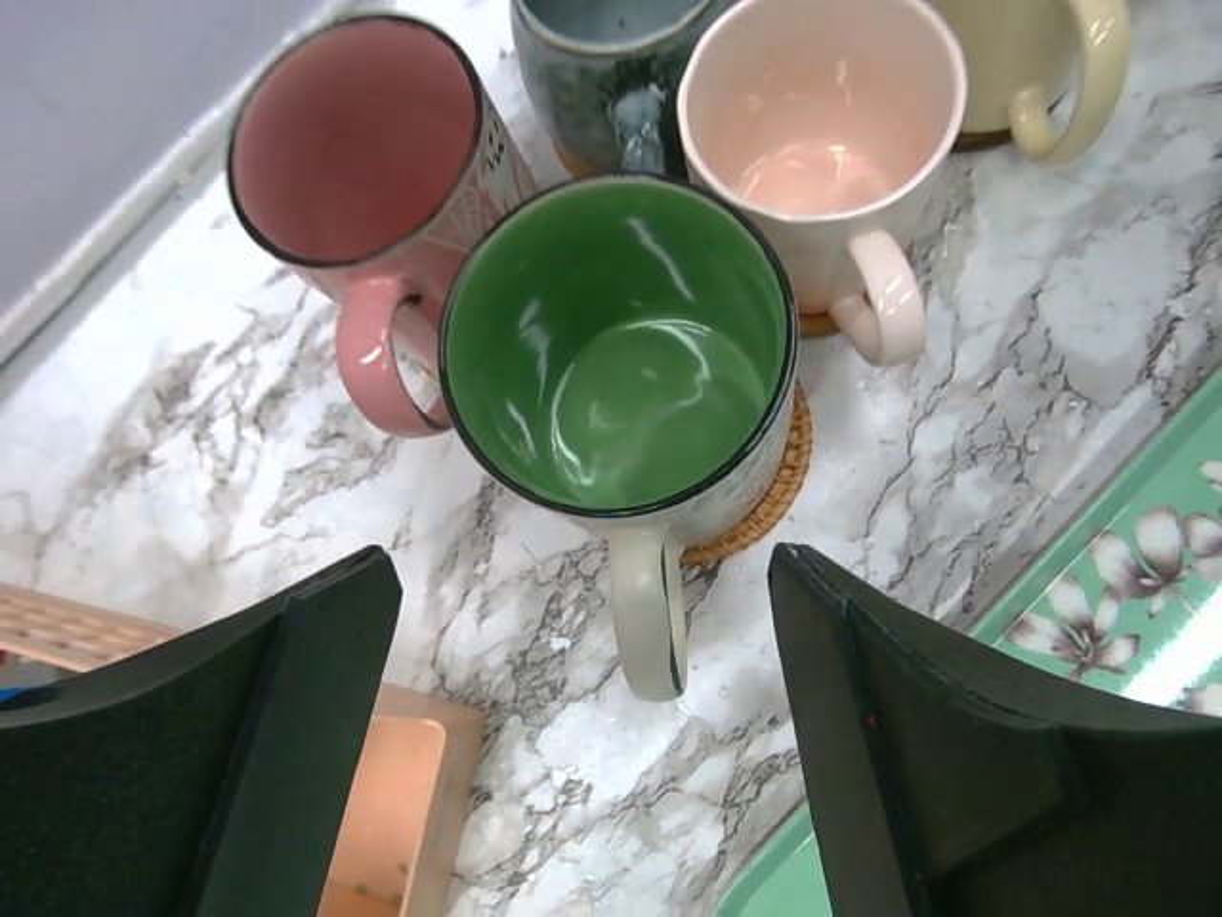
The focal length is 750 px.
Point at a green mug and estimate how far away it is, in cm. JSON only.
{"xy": [621, 319], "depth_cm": 29.6}
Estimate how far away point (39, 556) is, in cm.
36.8
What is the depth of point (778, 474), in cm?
30.1
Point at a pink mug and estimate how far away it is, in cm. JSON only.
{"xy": [375, 161], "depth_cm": 25.8}
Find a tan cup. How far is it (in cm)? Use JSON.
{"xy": [1024, 46], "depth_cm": 26.1}
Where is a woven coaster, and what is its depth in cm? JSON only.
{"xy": [770, 511], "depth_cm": 30.0}
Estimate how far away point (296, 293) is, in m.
0.370
